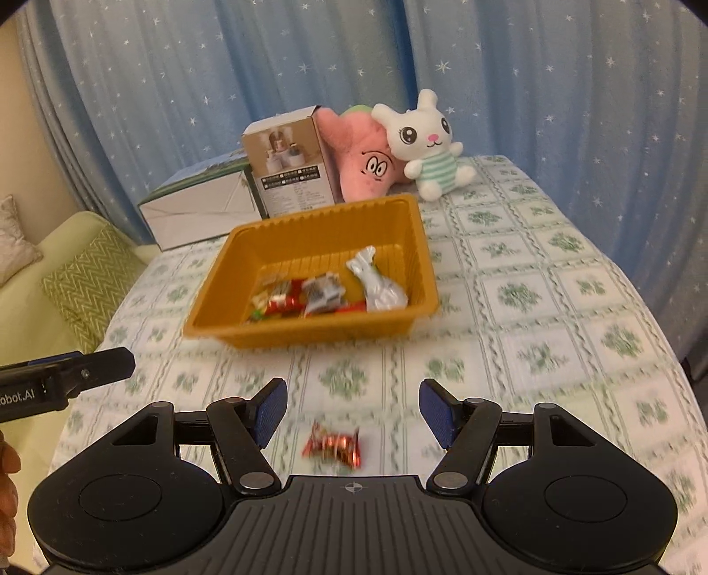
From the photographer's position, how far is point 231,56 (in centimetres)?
66.6

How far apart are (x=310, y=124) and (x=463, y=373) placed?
17.60 inches

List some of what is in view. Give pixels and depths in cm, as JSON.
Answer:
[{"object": "orange tray", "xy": [212, 282], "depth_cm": 38.5}, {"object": "silver packet", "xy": [376, 285], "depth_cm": 37.3}]

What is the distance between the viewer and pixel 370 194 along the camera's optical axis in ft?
1.669

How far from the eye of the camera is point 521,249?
39.6 cm

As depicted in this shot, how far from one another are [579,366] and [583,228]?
2.203ft

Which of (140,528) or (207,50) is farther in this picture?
(207,50)

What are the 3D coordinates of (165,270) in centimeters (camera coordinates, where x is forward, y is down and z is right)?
(57.5, -7.0, -36.7)

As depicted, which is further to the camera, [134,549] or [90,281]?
[90,281]

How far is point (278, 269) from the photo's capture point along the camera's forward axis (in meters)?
0.476

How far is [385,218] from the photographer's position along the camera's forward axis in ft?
1.421

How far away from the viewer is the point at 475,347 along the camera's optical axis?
314mm

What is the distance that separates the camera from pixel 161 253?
25.17 inches

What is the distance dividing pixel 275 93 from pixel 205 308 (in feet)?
2.227

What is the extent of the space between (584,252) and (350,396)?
356 millimetres

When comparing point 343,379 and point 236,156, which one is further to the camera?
point 236,156

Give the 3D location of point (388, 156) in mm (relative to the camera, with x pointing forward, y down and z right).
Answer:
(532, -259, 62)

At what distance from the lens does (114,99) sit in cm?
80.4
